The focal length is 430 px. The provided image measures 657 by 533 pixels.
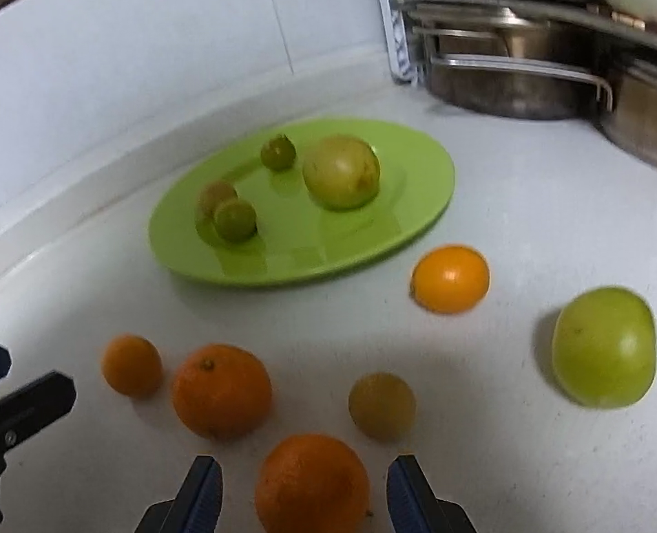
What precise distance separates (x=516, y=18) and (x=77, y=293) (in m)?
0.437

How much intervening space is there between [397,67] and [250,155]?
0.780ft

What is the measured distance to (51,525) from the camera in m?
0.144

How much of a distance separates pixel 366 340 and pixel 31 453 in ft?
0.654

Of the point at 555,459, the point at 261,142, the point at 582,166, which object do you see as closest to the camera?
the point at 555,459

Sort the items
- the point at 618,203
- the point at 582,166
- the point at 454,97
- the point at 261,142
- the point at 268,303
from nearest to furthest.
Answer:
the point at 268,303
the point at 618,203
the point at 582,166
the point at 261,142
the point at 454,97

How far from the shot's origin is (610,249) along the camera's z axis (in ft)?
0.735

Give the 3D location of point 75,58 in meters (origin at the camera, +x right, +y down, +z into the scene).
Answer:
(-0.232, -0.215, 0.320)

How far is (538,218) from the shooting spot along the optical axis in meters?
0.256

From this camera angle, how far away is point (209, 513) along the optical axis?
89mm

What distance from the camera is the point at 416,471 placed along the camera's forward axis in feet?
0.311

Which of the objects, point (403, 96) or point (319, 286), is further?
point (403, 96)

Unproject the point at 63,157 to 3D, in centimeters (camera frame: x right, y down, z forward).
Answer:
(-26.0, -12.4, 35.9)

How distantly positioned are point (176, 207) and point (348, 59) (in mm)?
295

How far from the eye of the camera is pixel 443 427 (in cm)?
15.9

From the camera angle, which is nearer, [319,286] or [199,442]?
[199,442]

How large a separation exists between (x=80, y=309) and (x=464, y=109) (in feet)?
1.333

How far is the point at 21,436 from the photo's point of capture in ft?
0.364

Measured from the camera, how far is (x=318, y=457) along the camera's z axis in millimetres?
122

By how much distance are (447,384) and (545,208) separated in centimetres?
16.1

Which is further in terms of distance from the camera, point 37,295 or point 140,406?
point 37,295

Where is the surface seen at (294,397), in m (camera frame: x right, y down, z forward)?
(-0.015, 0.059, 0.183)

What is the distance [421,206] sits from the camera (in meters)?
0.252
